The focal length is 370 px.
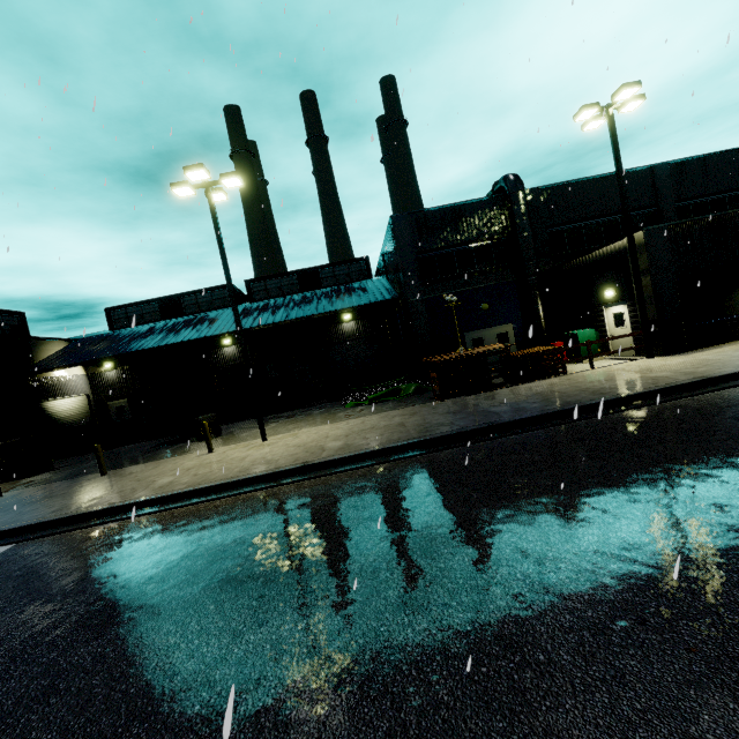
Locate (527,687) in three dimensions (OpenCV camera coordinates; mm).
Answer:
(1243, 2509, 2914)

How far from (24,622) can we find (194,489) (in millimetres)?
4210

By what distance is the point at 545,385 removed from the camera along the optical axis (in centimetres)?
1371

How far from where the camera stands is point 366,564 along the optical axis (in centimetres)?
506

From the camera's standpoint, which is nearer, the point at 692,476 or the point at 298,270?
the point at 692,476

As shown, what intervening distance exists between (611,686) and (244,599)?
406 cm

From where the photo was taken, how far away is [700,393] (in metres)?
9.50

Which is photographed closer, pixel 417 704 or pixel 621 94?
pixel 417 704

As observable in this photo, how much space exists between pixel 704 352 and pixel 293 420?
56.8ft

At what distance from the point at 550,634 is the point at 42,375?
103 ft

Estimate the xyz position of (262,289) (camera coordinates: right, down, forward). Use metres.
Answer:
(-9.22, -6.93, 31.91)

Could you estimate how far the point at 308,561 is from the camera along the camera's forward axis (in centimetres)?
542

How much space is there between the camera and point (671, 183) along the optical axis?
2214cm

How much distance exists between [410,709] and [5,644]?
18.5ft

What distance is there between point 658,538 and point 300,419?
15.9 metres

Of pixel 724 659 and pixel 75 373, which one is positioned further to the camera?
pixel 75 373

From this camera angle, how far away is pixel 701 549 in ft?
13.2

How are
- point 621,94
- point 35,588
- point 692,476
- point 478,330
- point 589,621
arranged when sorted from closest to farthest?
point 589,621
point 692,476
point 35,588
point 621,94
point 478,330

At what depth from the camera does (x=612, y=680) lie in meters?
2.83

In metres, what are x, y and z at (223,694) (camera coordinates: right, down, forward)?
(-1.36, 3.02, 3.43)

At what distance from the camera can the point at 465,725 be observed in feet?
8.95

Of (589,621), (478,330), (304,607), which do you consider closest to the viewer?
(589,621)

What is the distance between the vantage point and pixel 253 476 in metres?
9.54
